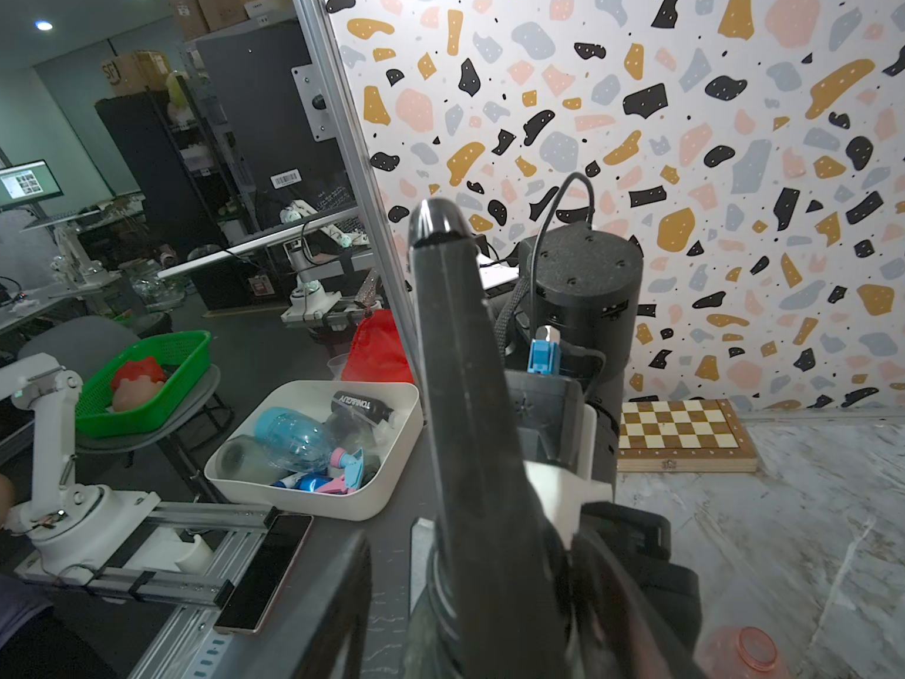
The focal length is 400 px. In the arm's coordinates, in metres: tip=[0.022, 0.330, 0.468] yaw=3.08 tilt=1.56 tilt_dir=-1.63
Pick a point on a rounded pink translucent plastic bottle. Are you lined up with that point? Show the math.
Rounded pink translucent plastic bottle: at (740, 651)
Spot straight below the gripper: (474, 549)
Offset right in the image: about 0.170 m
Offset up in the image: about 0.117 m, after correcting for the viewing angle (in raw pixels, the point is below the landing spot)
Image right, in the arm's axes = (cos(yaw), sin(yaw)) = (cos(3.08), sin(3.08)) = (-0.998, 0.062)
Image up, in the arm's axes = (-sin(yaw), cos(yaw)) = (-0.062, -0.998)
Move = offset right * image right + offset up * image up = 0.170 * (-0.998, 0.062) + 0.117 * (-0.062, -0.998) = (-0.177, -0.106) m
Target = tip + move = (0.022, 0.330) + (-0.177, -0.106) = (-0.155, 0.224) m
Distance to move = sqrt((-0.177)^2 + (-0.106)^2) = 0.206 m
Lined up (within 0.02 m)? 0.206 >= 0.02, so no
